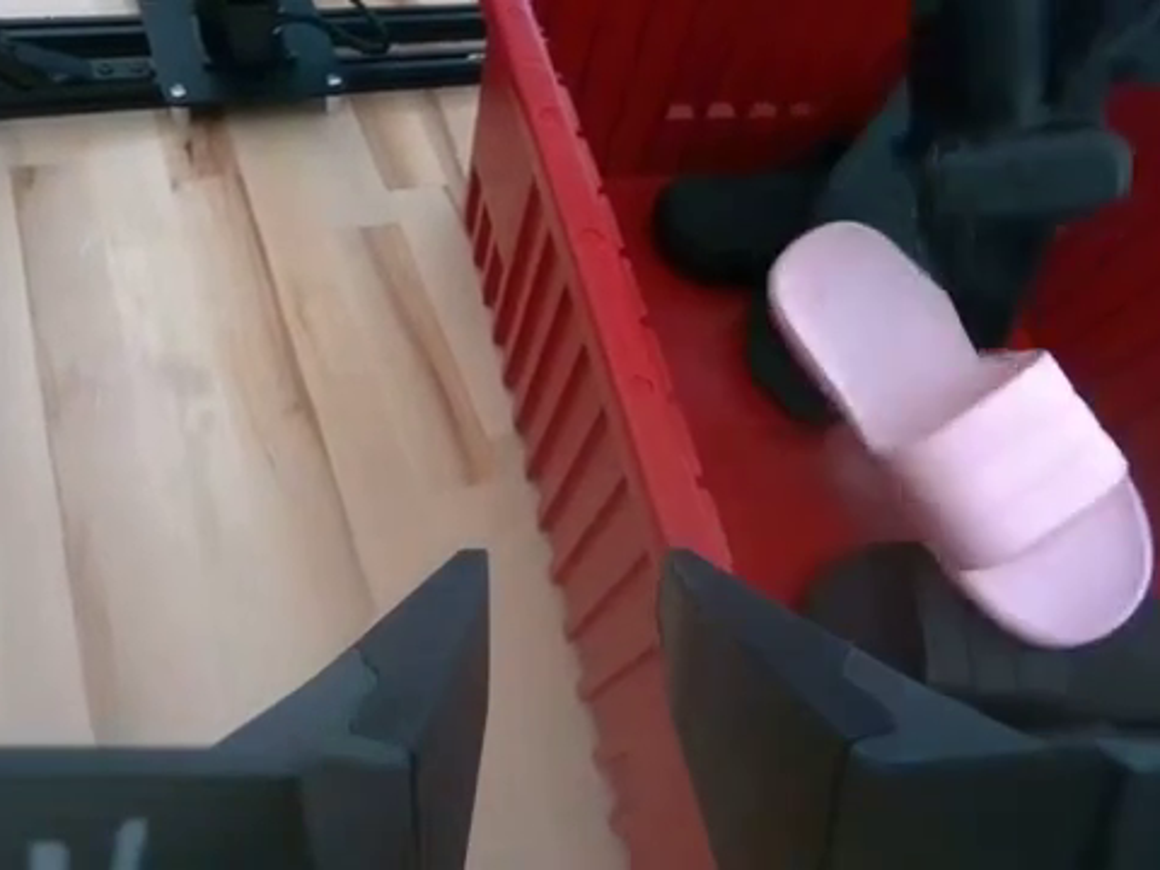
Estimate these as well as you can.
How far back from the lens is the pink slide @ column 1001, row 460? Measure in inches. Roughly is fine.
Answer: Maybe 14in.
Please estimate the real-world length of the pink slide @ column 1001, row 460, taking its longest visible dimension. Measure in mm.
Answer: It's about 244mm long.
